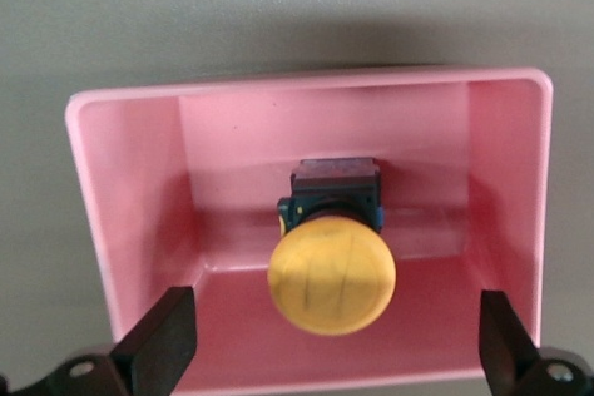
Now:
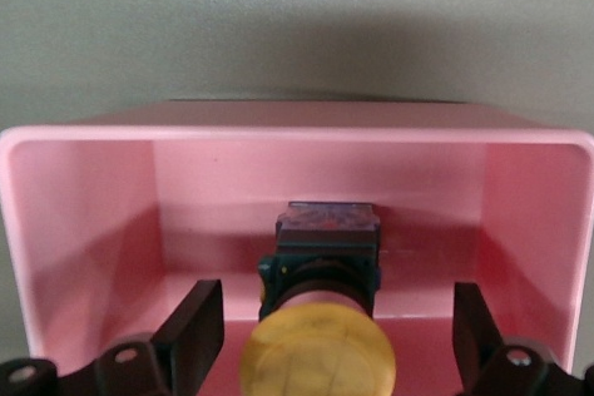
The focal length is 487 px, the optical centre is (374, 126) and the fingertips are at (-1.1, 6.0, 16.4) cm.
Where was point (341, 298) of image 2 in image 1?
[348, 219]
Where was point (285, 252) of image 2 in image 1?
[299, 194]
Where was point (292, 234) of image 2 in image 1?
[304, 182]
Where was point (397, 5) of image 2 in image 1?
out of view
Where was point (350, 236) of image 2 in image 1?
[354, 180]
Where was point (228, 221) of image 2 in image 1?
[249, 183]
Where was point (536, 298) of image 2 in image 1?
[513, 224]
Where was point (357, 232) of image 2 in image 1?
[360, 177]
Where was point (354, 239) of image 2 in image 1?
[357, 182]
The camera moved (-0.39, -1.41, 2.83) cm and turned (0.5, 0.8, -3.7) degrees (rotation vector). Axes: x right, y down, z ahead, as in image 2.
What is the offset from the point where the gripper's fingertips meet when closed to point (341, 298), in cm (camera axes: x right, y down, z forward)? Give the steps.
Same point in image 1: (348, 219)
Lens distortion: small
With the camera's turn undone = (348, 219) rotated by (-0.5, -0.8, 3.7) degrees = (335, 221)
Shift in y = 221 - 298 = -77 px
Pixels from centre = 221 - 126 = 95 px
Depth = (focal length × move down - pixels from centre × move ahead) / shift = (487 × (-1.41) - 95 × 2.83) / (-77) = (-686.67 - 268.85) / (-77) = -955.52 / (-77) = 12.4 cm
Right of the camera = (x - centre x) × depth / focal length = (341 - 374) × 12.4 / 487 = -0.8 cm
Down from the camera = (y - centre y) × depth / focal length = (298 - 126) × 12.4 / 487 = 4.4 cm
Offset = (right, down, depth) - fingertips = (-0.8, 4.4, 12.4) - (-1.1, 6.0, 16.4) = (0.3, -1.6, -4.0) cm
Is that point where the fingertips would close? no
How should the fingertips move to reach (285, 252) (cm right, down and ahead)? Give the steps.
Same point in image 1: (299, 194)
Lens distortion: small
With the camera's turn undone = (299, 194) rotated by (-0.5, -0.8, 3.7) degrees = (288, 193)
Shift in y = 193 - 252 = -59 px
Pixels from centre = 193 - 126 = 67 px
Depth = (focal length × move down - pixels from centre × move ahead) / shift = (487 × (-1.41) - 67 × 2.83) / (-59) = (-686.67 - 189.61) / (-59) = -876.28 / (-59) = 14.9 cm
Right of the camera = (x - centre x) × depth / focal length = (285 - 374) × 14.9 / 487 = -2.7 cm
Down from the camera = (y - centre y) × depth / focal length = (252 - 126) × 14.9 / 487 = 3.9 cm
Offset = (right, down, depth) - fingertips = (-2.7, 3.9, 14.9) - (-1.1, 6.0, 16.4) = (-1.6, -2.1, -1.5) cm
Is that point where the fingertips would close? no
